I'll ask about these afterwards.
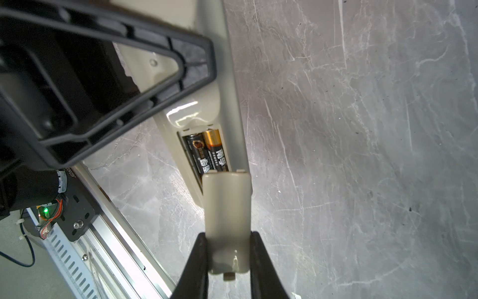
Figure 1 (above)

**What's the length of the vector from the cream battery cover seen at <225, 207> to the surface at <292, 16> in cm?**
27.9 cm

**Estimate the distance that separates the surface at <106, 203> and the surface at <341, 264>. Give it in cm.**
36.2 cm

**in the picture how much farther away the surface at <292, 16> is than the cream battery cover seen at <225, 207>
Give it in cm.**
16.4 cm

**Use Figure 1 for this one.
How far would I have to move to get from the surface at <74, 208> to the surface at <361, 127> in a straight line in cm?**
45.8 cm

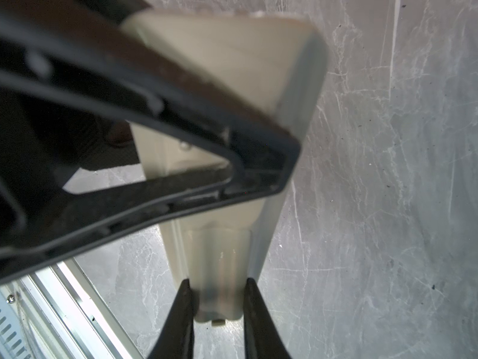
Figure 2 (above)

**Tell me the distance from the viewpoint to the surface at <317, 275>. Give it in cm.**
22.4 cm

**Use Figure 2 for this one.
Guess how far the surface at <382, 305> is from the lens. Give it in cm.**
22.4 cm

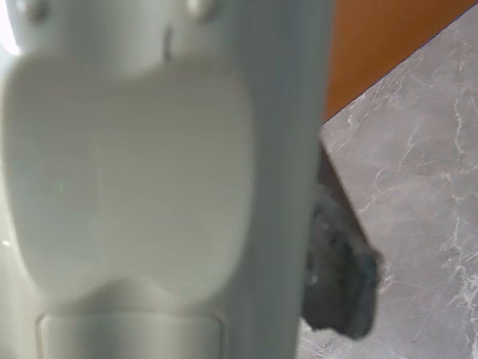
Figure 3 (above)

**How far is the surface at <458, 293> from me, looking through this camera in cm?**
39.6 cm

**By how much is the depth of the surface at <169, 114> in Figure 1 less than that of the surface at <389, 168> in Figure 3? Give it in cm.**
45.9 cm

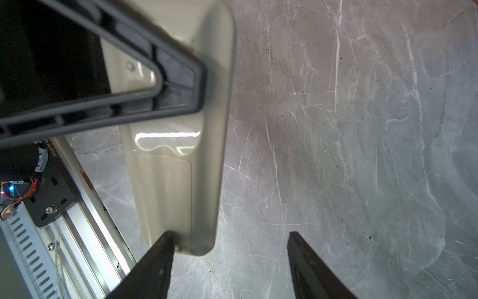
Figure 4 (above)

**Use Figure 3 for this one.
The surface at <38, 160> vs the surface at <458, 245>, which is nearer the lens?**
The surface at <38, 160>

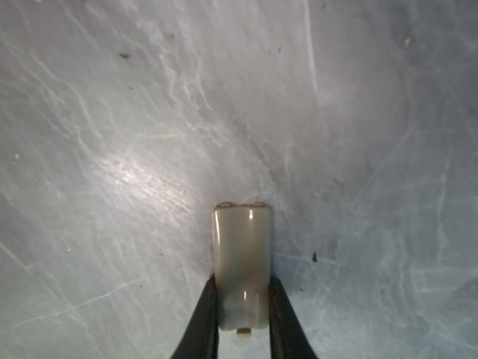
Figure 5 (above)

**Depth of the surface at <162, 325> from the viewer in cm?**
11.0 cm

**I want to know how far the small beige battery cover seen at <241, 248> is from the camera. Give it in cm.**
8.4 cm

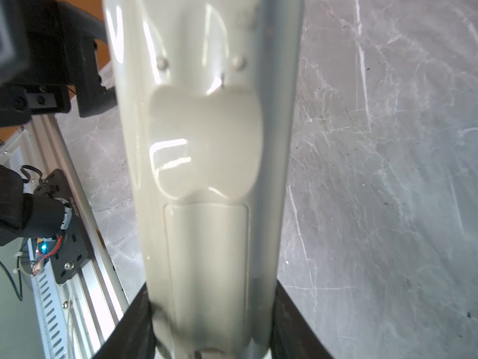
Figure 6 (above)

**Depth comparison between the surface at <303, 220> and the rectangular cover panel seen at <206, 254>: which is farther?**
The surface at <303, 220>

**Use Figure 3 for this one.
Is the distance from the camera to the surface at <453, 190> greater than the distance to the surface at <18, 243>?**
Yes

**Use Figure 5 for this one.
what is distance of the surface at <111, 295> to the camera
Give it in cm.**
10.4 cm

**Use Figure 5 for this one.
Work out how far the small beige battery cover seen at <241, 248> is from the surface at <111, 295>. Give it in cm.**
7.2 cm

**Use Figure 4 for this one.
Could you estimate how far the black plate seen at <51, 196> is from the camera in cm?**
26.1 cm

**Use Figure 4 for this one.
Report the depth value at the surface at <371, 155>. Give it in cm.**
26.2 cm

